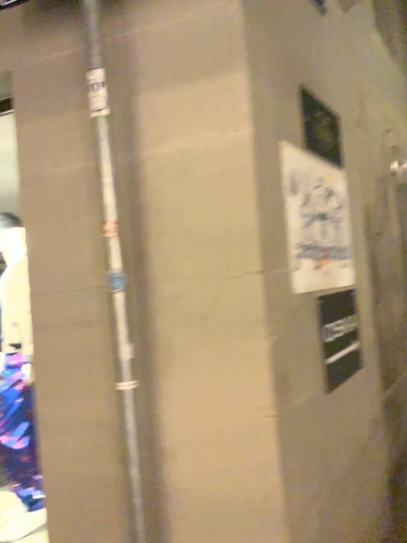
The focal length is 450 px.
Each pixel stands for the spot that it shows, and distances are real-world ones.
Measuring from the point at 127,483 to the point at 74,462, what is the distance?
21cm

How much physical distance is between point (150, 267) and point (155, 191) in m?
0.27

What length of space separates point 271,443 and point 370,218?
3.88 ft

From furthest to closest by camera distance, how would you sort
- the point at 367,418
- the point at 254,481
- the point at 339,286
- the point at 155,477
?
the point at 367,418 > the point at 339,286 > the point at 155,477 > the point at 254,481

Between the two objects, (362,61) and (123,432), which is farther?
(362,61)

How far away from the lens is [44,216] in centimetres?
172

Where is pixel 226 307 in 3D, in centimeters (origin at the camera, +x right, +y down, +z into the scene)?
(8, 14, 153)

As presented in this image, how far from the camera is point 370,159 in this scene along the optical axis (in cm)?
216

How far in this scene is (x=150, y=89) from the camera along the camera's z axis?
1609 millimetres

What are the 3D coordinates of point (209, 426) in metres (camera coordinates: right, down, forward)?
(0.02, 0.54, 1.53)

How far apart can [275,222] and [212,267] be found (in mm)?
361

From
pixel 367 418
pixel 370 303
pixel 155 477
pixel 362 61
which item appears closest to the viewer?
pixel 155 477

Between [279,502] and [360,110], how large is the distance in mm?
1739

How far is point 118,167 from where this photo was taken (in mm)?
1594

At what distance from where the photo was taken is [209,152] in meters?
1.54

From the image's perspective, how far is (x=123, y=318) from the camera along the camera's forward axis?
5.46 feet

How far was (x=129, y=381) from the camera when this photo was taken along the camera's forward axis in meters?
1.66

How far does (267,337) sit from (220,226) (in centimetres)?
40

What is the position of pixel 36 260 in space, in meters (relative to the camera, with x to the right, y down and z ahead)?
(-0.62, -0.02, 1.70)

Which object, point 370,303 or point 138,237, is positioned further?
point 370,303

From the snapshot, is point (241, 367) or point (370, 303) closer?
point (241, 367)

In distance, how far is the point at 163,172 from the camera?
5.21ft

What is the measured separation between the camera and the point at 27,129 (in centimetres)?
176
